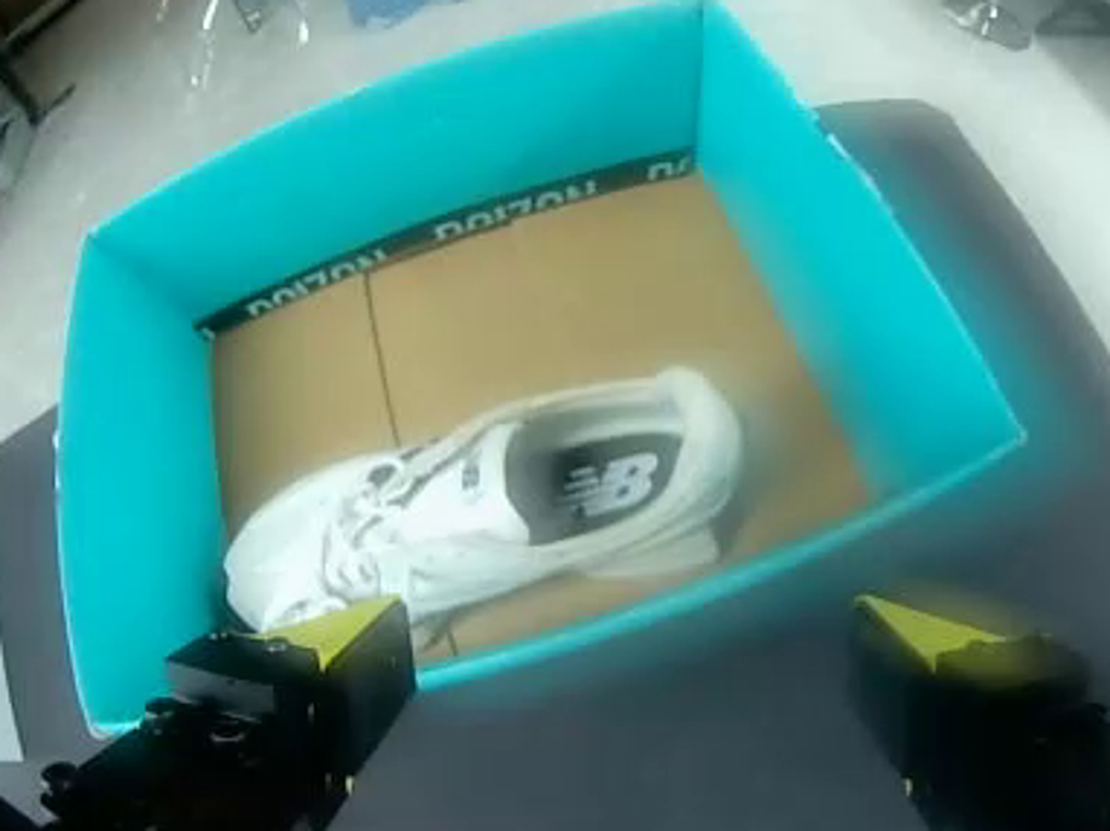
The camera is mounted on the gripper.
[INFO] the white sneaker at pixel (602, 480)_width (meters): 0.073
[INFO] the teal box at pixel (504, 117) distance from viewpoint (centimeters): 33.1
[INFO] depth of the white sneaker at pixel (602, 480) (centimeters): 29.4
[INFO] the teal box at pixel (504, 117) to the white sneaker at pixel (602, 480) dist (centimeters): 21.6
